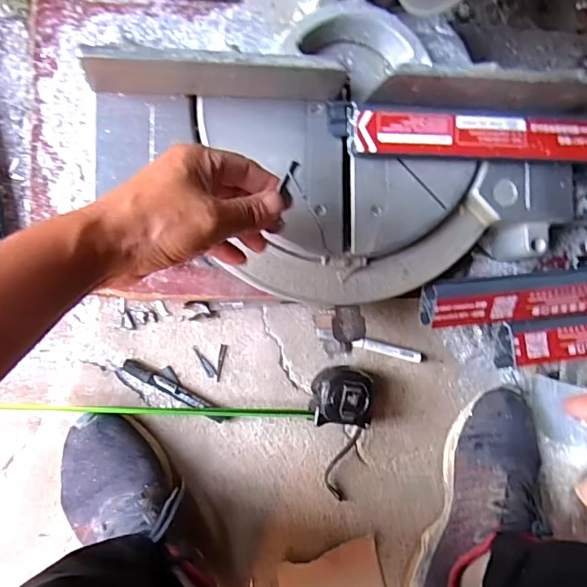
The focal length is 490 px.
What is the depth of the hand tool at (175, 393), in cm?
54.5
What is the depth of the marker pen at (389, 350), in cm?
58.8
